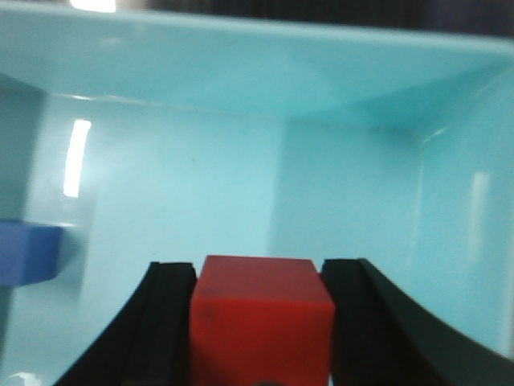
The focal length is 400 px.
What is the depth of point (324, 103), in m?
0.245
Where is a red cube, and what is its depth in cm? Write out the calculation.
Pixel: (261, 314)
Edges: (190, 320), (333, 320)
Apparent size = 333 - 190 = 143 px
True size ≈ 3.2 cm
Distance = focal length · true size / apparent size = 400 · 3.2 / 143 = 9.0 cm
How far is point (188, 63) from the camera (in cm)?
21.7
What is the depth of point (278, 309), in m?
0.088
